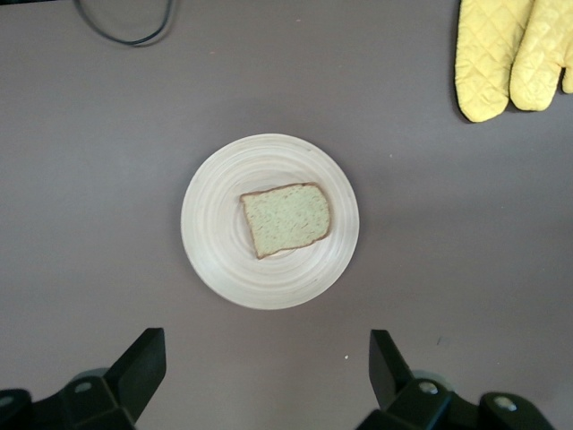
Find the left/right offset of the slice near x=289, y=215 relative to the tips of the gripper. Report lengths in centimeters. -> 1.0cm to the right to line up with the slice near x=289, y=215.
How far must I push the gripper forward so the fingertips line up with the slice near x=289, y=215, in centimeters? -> Close to 43.6cm.
